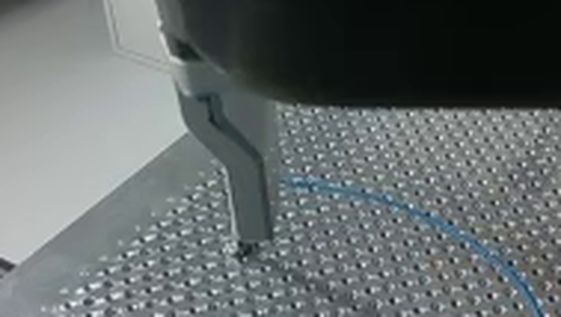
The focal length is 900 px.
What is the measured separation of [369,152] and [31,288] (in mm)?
302

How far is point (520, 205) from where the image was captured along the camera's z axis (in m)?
0.729

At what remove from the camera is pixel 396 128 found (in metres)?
0.825

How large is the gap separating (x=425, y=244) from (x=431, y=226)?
0.073 feet

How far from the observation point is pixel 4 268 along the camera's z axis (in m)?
0.741

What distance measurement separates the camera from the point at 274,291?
0.666 metres

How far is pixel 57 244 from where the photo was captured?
0.718 meters

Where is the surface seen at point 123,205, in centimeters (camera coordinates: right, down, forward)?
(-12.8, 3.9, 75.2)

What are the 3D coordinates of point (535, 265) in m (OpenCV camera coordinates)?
(0.194, 0.082, 0.674)

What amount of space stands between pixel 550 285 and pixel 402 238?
120mm

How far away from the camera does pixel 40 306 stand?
66.7cm

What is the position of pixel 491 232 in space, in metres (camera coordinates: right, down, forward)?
(0.168, 0.059, 0.707)

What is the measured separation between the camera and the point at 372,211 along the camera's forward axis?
0.734 meters

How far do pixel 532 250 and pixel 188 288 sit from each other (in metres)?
0.265

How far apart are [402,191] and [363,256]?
0.284 feet

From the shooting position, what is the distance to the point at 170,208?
74.7 cm

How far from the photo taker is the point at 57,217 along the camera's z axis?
5.914ft
